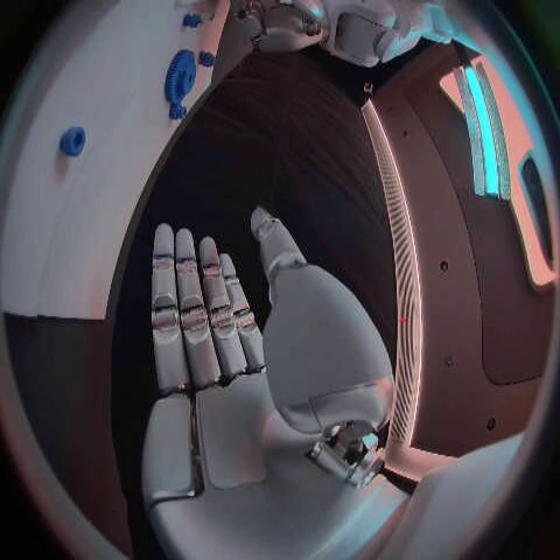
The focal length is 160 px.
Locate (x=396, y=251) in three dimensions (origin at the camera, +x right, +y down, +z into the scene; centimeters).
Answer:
(105.0, -20.7, 115.0)

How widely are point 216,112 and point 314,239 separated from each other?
2.391ft

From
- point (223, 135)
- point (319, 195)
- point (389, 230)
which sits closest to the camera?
point (223, 135)

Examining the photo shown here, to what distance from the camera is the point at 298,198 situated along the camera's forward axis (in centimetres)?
76.0

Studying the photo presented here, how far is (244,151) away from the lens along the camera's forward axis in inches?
24.88

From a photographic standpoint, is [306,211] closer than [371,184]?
Yes

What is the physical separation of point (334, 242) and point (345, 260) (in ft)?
0.378

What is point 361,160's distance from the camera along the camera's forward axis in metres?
1.251

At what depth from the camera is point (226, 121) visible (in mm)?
608

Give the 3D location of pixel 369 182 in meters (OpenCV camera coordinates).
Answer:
(0.869, -0.739, 1.229)

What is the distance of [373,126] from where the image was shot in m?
1.535

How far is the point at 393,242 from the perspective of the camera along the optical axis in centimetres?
118.3

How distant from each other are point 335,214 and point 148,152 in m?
0.936

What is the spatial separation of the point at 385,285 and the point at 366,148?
1337mm

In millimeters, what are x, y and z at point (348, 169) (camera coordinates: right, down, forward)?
(576, -716, 1080)

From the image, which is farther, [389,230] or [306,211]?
[389,230]

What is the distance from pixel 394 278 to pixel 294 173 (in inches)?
41.67

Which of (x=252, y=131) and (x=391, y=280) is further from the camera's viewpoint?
(x=391, y=280)

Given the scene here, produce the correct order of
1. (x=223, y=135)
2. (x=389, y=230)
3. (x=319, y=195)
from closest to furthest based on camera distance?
(x=223, y=135) < (x=319, y=195) < (x=389, y=230)

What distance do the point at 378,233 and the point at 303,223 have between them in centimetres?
78.8

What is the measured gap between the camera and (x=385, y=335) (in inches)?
36.51

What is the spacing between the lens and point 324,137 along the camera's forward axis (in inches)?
40.05

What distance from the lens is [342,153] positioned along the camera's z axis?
3.583ft
